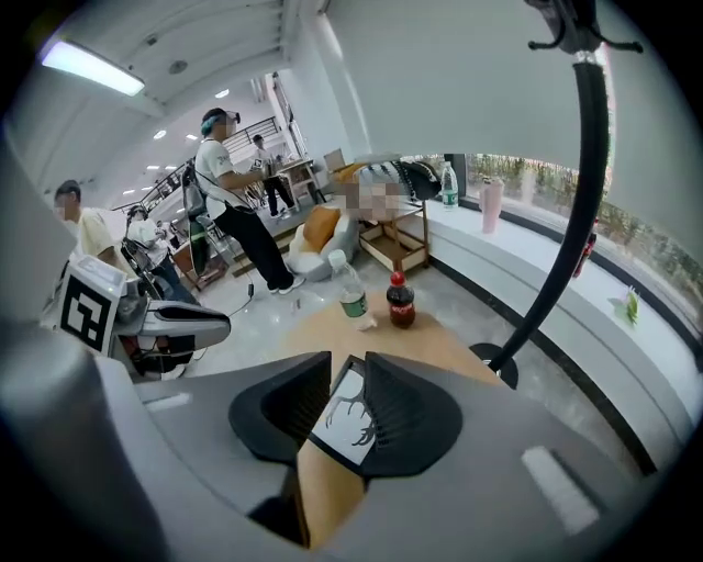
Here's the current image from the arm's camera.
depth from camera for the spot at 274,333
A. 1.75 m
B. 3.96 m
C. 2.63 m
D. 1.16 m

D.

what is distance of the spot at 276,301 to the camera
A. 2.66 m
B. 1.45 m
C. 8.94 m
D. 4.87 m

B.

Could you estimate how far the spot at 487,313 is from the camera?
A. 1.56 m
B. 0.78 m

B.

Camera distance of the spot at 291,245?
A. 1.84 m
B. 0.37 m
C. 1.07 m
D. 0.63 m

A.

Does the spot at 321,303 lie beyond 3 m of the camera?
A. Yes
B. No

B.

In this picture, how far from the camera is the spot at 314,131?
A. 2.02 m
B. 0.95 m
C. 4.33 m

A.

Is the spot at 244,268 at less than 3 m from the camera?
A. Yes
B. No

A.

